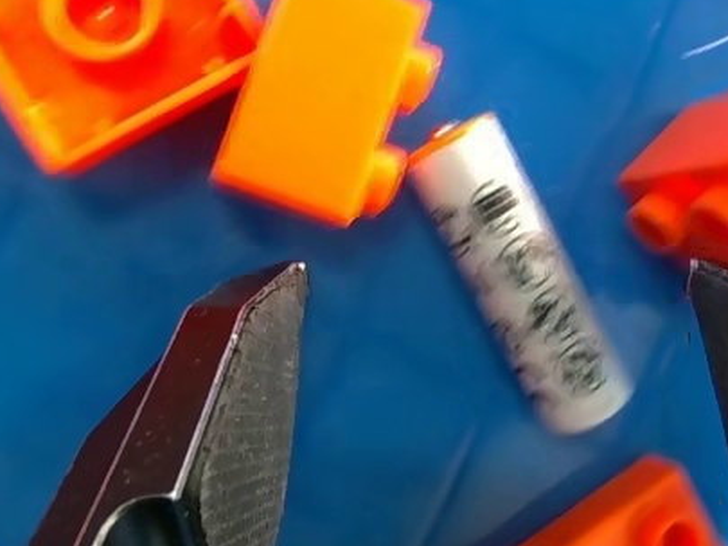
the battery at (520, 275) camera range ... 10.6 cm
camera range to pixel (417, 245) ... 11.2 cm
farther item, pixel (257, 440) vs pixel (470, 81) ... pixel (470, 81)
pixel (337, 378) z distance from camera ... 10.9 cm
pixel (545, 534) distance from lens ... 10.9 cm
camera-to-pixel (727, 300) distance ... 9.1 cm
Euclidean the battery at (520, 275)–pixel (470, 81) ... 3.3 cm
